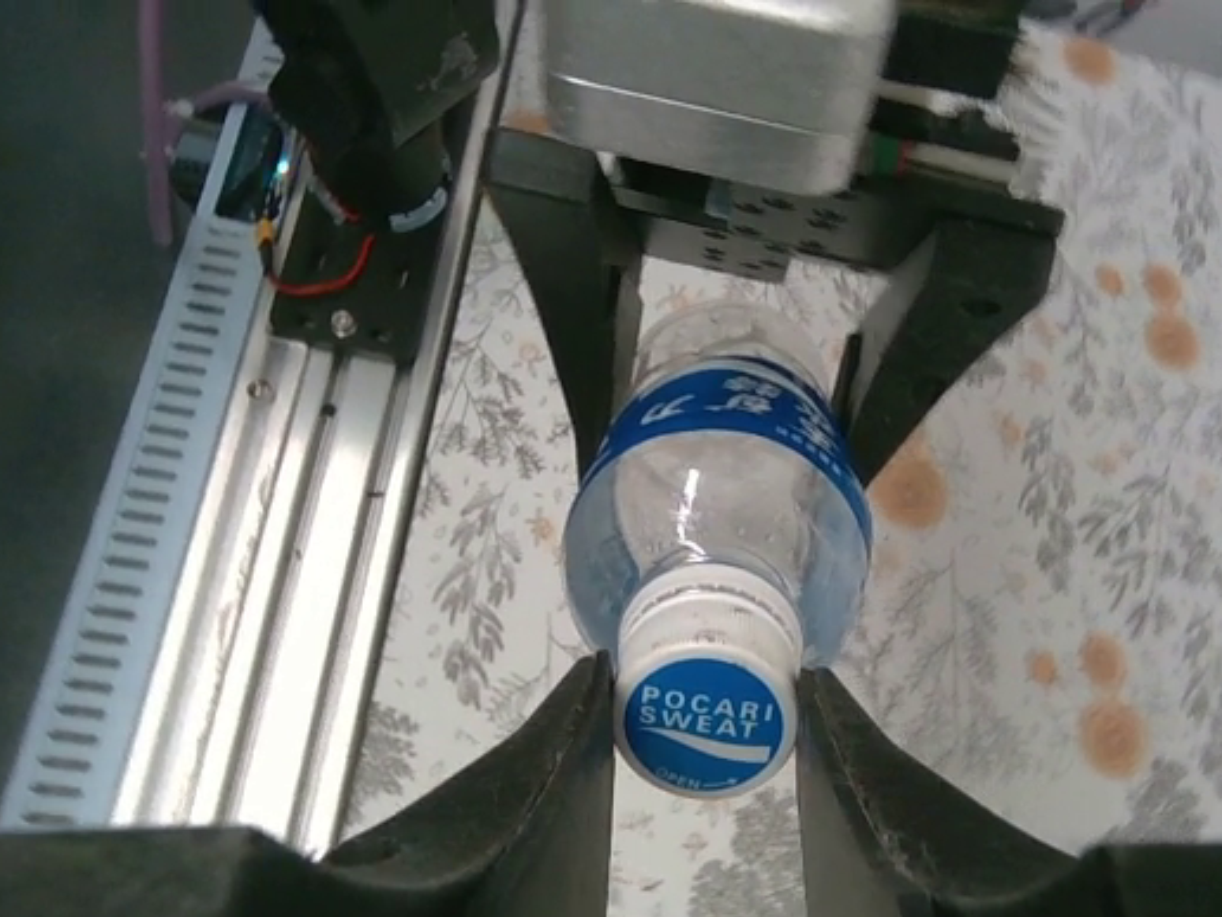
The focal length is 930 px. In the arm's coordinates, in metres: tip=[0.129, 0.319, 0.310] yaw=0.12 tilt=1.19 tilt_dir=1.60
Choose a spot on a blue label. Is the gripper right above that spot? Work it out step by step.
Blue label: pixel (723, 406)
Going straight down, the gripper lands at: (711, 684)
Offset right in the image: about 0.005 m
Offset up in the image: about 0.057 m
Image right, in the arm's axes = (cos(yaw), sin(yaw)) = (cos(0.12), sin(0.12)) = (0.993, 0.120)
Image up, in the arm's axes = (-sin(yaw), cos(yaw)) = (-0.120, 0.993)
Move = offset right * image right + offset up * image up = 0.005 * (0.993, 0.120) + 0.057 * (-0.120, 0.993) = (-0.002, 0.057) m
Target = tip + move = (0.129, 0.319) + (-0.002, 0.057) = (0.127, 0.376) m
Length of the move = sqrt((-0.002)^2 + 0.057^2) = 0.057 m
Lined up (within 0.02 m)? 0.057 >= 0.02, so no
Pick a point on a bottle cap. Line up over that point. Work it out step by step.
Bottle cap: pixel (704, 695)
Going straight down, the gripper lands at: (711, 684)
Offset right in the image: about -0.002 m
Offset up in the image: about -0.004 m
Image right, in the arm's axes = (cos(yaw), sin(yaw)) = (cos(0.12), sin(0.12)) = (0.993, 0.120)
Image up, in the arm's axes = (-sin(yaw), cos(yaw)) = (-0.120, 0.993)
Move = offset right * image right + offset up * image up = -0.002 * (0.993, 0.120) + (-0.004) * (-0.120, 0.993) = (-0.002, -0.004) m
Target = tip + move = (0.129, 0.319) + (-0.002, -0.004) = (0.127, 0.315) m
Length of the move = sqrt((-0.002)^2 + (-0.004)^2) = 0.004 m
Lined up already (within 0.02 m)? 0.004 < 0.02, so yes
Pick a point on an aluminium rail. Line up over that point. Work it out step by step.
Aluminium rail: pixel (221, 546)
Going straight down, the gripper lands at: (711, 684)
Offset right in the image: about -0.166 m
Offset up in the image: about 0.110 m
Image right, in the arm's axes = (cos(yaw), sin(yaw)) = (cos(0.12), sin(0.12)) = (0.993, 0.120)
Image up, in the arm's axes = (-sin(yaw), cos(yaw)) = (-0.120, 0.993)
Move = offset right * image right + offset up * image up = -0.166 * (0.993, 0.120) + 0.110 * (-0.120, 0.993) = (-0.178, 0.089) m
Target = tip + move = (0.129, 0.319) + (-0.178, 0.089) = (-0.049, 0.408) m
Length of the move = sqrt((-0.178)^2 + 0.089^2) = 0.199 m
Lined up already (within 0.02 m)? 0.199 >= 0.02, so no
